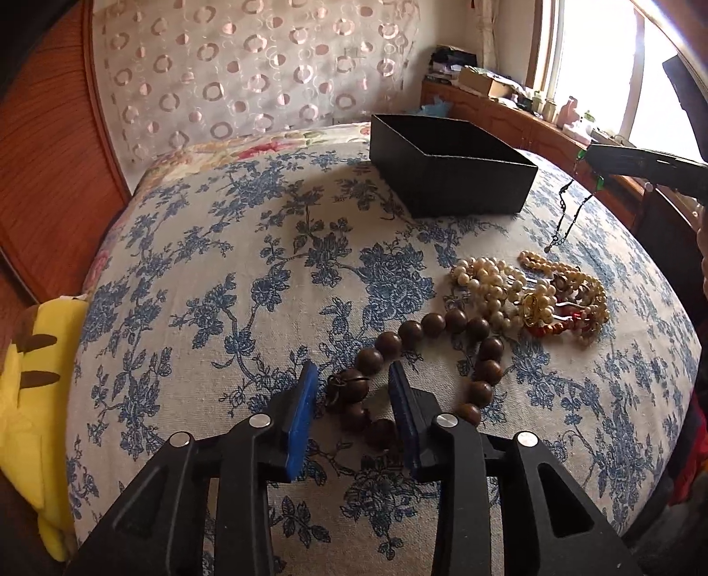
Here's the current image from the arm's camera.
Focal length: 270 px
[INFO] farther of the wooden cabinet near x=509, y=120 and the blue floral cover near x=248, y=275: the wooden cabinet
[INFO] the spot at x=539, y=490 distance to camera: 0.043 meters
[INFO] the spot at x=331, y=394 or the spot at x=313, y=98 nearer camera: the spot at x=331, y=394
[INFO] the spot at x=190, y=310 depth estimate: 0.152 meters
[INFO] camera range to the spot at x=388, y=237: 0.195 meters
